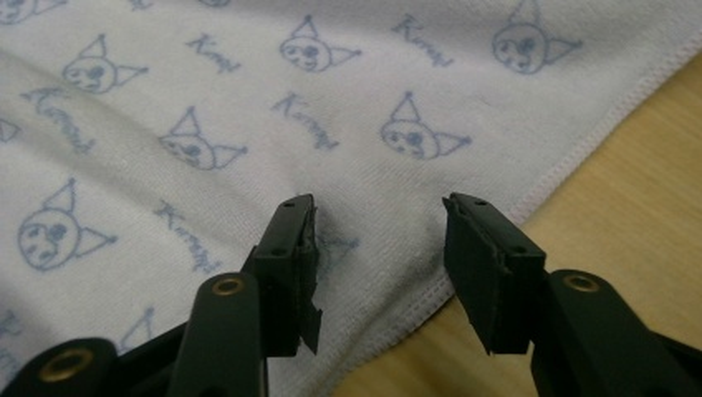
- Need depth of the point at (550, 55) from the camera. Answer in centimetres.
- 13.6 cm.
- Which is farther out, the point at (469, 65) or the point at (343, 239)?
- The point at (469, 65).
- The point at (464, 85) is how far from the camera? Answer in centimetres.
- 13.6 cm.
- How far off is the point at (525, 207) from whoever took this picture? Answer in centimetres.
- 11.6 cm.
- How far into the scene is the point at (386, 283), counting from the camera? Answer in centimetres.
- 10.4 cm.
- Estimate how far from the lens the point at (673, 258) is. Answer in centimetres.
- 12.1 cm.
